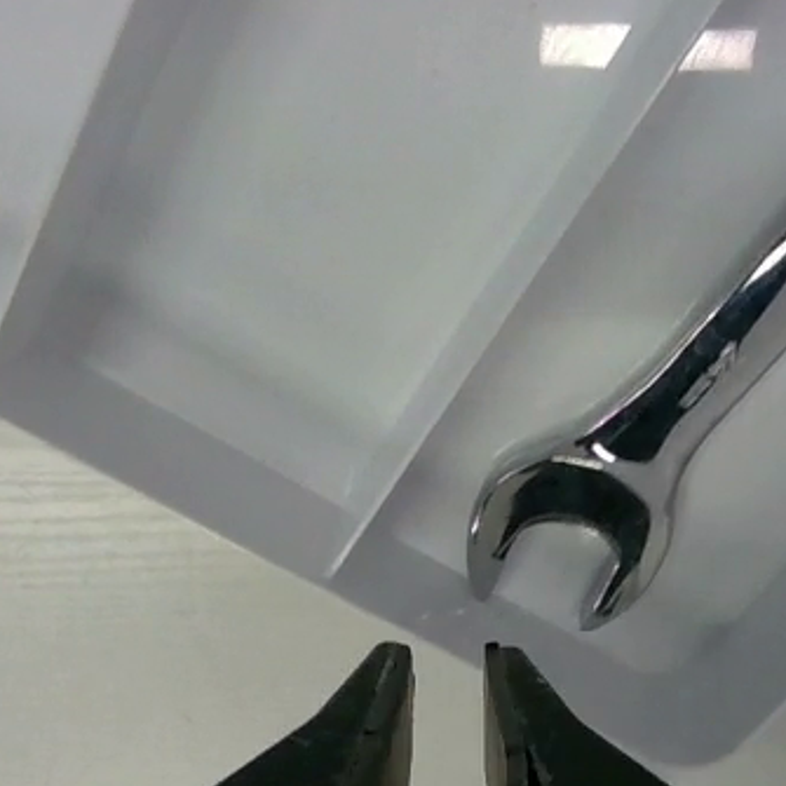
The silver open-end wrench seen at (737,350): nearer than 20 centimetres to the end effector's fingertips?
yes

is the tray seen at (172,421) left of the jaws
yes

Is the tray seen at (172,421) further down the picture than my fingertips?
no

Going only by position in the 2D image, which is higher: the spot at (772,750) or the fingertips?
the fingertips

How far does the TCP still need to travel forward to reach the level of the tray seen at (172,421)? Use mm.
75

